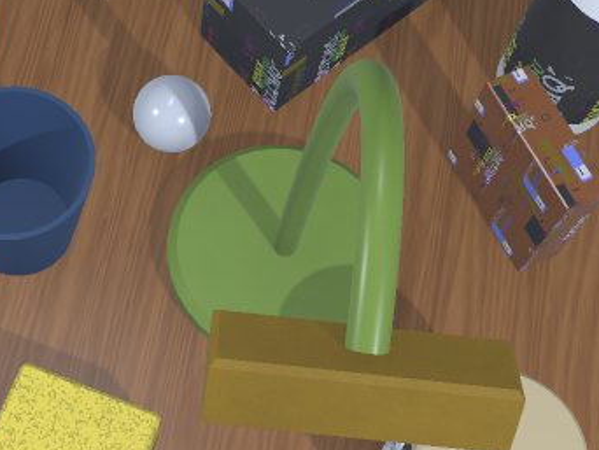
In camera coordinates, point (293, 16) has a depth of 67 centimeters.
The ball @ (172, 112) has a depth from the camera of 68 centimeters.
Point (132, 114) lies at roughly 72 centimeters from the camera.
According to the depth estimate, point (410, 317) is 69 centimeters from the camera.
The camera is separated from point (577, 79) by 69 centimeters.
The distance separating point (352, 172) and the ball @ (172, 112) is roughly 11 centimeters.
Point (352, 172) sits 71 centimeters from the camera.
